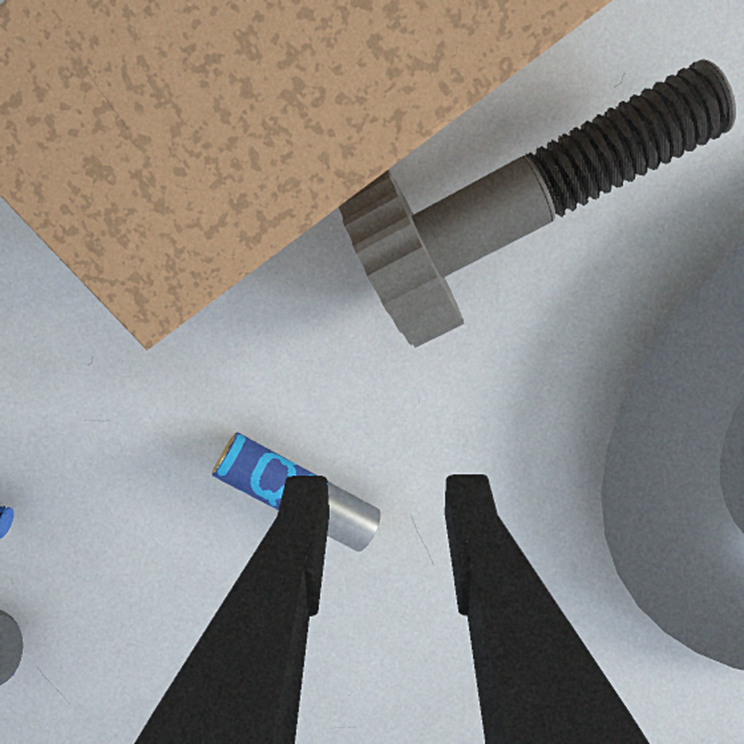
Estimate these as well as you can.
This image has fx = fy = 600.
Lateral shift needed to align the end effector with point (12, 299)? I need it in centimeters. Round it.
It comes to 10cm left.
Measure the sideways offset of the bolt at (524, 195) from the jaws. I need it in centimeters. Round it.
Just about 3cm right.
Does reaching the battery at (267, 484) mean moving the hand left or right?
My answer: left.
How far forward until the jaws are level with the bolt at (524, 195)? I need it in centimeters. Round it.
Around 2cm to go.
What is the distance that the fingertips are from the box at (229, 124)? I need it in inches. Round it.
3in from the fingertips.
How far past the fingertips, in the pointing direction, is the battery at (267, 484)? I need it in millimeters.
It's 29mm.
